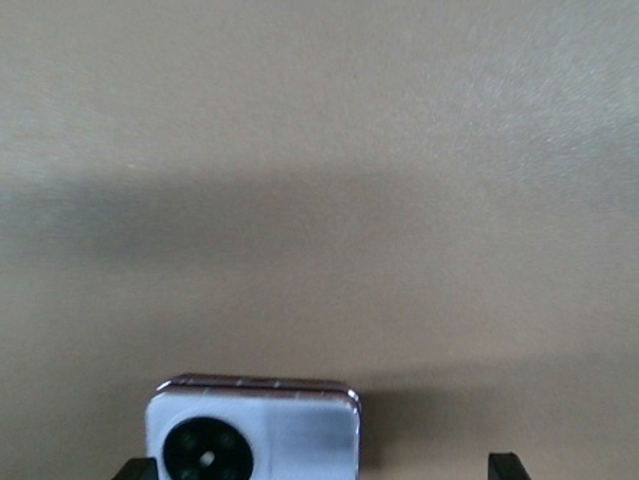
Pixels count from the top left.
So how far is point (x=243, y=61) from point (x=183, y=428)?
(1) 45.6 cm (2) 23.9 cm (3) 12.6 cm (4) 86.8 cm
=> (3)
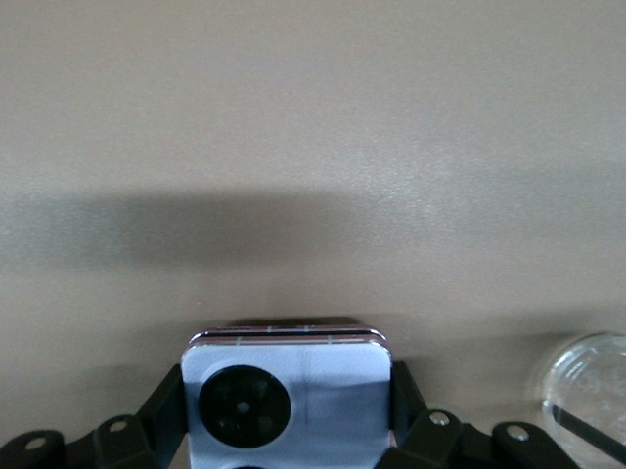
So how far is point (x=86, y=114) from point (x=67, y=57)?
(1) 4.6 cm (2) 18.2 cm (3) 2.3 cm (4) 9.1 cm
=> (3)
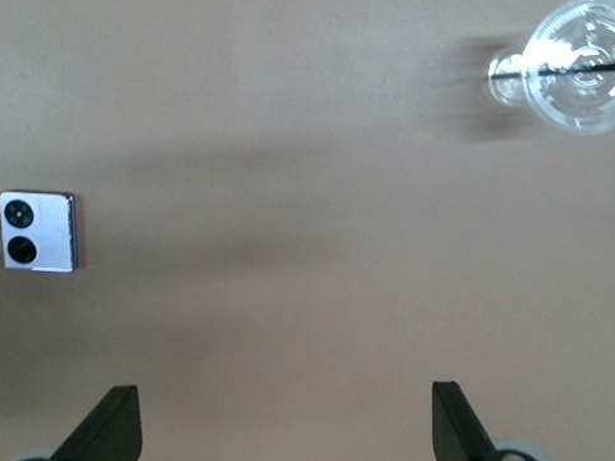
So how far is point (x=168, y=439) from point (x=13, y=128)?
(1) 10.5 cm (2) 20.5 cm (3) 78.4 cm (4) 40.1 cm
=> (4)
